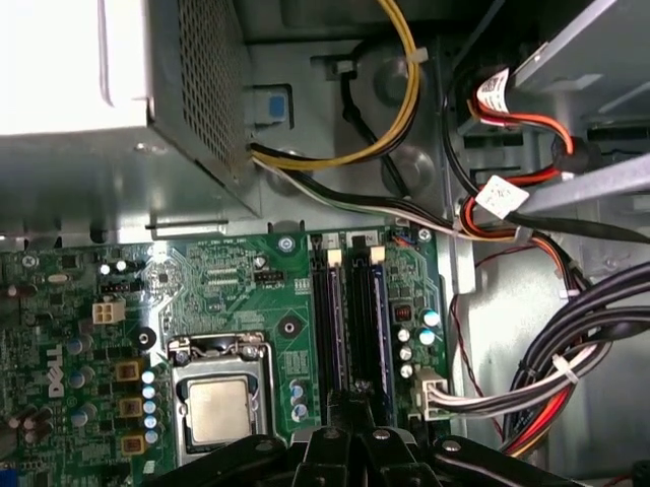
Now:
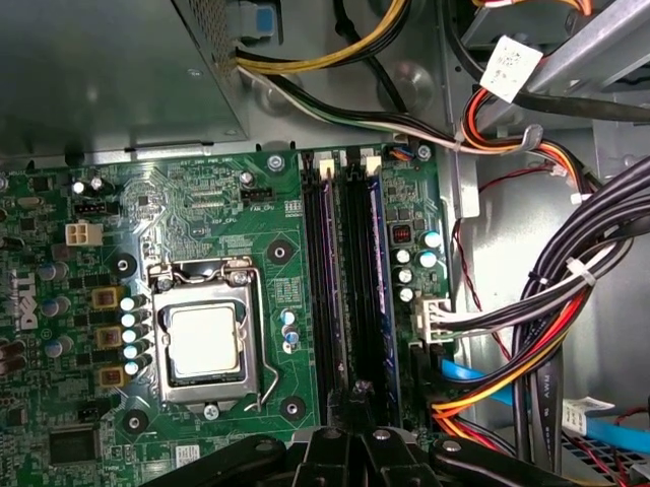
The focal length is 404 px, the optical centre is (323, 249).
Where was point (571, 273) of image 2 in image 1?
[556, 369]
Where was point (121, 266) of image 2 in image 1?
[142, 339]
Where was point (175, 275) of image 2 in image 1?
[192, 349]
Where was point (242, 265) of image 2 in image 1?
[254, 340]
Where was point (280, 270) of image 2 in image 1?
[290, 344]
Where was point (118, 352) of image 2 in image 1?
[138, 420]
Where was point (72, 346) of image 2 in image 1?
[96, 413]
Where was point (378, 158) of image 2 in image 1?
[381, 248]
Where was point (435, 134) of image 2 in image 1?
[434, 221]
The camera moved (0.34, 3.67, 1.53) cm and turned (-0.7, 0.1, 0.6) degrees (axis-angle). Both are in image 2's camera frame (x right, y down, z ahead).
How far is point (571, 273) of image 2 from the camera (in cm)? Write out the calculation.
In image 1: (556, 369)
Lens distortion: small
Corrected for the turn = (556, 369) rotated by (0.7, -0.1, -0.6) degrees = (555, 361)
Parallax in y = 361 − 273 = 88 px
Pixels from centre = 361 − 249 = 112 px
Depth = (focal length × move down − pixels from centre × move ahead) ÷ parallax = (404 × 3.67 − 112 × 1.53) ÷ 88 = (1482.68 − 171.36) ÷ 88 = 1311.32 ÷ 88 = 14.9 cm
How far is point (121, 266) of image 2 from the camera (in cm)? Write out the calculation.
In image 1: (142, 339)
Lens distortion: small
Corrected for the turn = (142, 339) rotated by (0.7, -0.1, -0.6) degrees = (143, 336)
Parallax in y = 336 − 266 = 70 px
Pixels from centre = 336 − 249 = 87 px
Depth = (focal length × move down − pixels from centre × move ahead) ÷ parallax = (404 × 3.67 − 87 × 1.53) ÷ 70 = (1482.68 − 133.11) ÷ 70 = 1349.57 ÷ 70 = 19.3 cm
